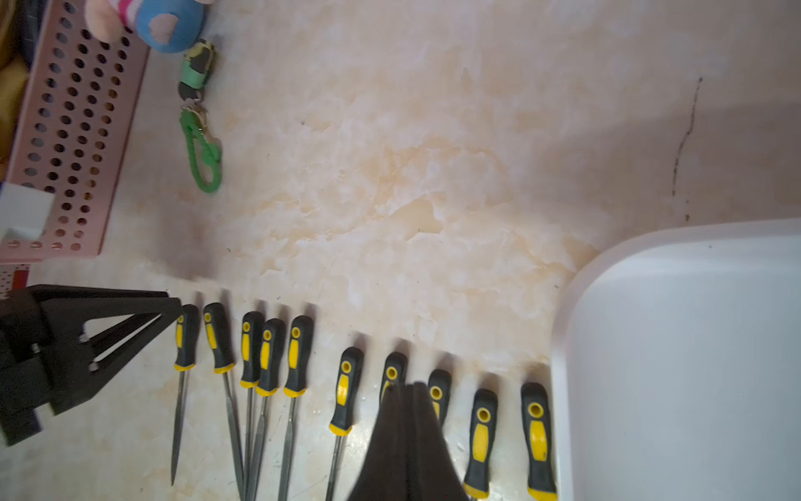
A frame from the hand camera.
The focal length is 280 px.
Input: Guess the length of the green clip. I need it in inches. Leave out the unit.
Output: 3.5
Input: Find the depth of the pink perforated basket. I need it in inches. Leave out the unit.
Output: 12.2
